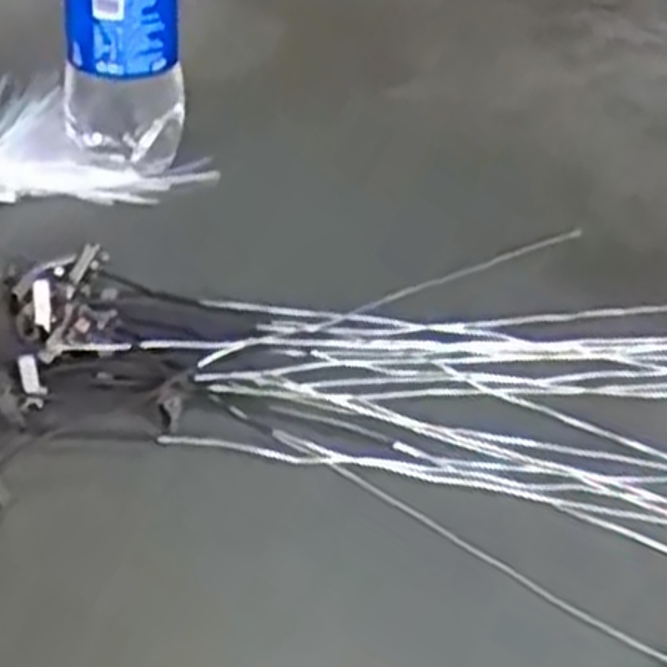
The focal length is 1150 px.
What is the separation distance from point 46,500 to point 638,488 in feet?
1.273

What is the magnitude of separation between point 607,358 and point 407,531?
233 mm

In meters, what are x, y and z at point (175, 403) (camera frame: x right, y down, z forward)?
(-0.108, 0.048, 0.795)

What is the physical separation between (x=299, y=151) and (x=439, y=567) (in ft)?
2.266

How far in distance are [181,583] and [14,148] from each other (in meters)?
0.492

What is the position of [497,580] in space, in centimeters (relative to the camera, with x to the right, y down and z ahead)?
(10.1, 15.1, 70.9)

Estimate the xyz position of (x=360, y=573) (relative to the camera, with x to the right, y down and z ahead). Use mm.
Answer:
(17, 149, 721)

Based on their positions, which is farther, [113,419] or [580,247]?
[580,247]

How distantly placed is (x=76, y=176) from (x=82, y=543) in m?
0.413

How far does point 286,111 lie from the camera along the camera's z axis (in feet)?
4.221

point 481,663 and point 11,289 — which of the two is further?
point 11,289

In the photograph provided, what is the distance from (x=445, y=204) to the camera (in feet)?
3.949

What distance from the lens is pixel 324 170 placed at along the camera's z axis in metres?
1.299

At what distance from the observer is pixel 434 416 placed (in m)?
0.804

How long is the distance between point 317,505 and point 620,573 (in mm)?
194

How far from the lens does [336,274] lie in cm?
135.7

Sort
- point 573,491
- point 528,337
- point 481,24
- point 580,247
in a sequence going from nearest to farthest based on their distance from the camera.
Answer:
point 573,491, point 528,337, point 580,247, point 481,24

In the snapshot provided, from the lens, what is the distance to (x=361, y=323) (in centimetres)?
87.6

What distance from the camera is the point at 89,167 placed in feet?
3.416

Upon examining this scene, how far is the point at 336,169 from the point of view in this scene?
128.6 cm

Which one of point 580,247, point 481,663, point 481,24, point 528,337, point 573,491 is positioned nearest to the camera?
point 481,663

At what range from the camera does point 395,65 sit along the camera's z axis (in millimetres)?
1243

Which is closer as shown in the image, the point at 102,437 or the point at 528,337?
the point at 102,437
